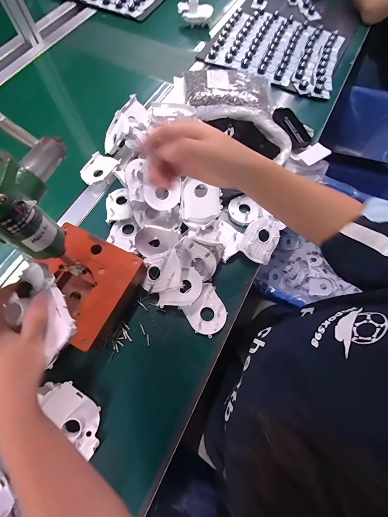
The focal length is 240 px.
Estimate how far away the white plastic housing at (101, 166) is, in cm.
49.8
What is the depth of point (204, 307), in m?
0.398
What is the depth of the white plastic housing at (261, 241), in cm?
44.3
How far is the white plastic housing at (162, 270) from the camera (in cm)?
40.5
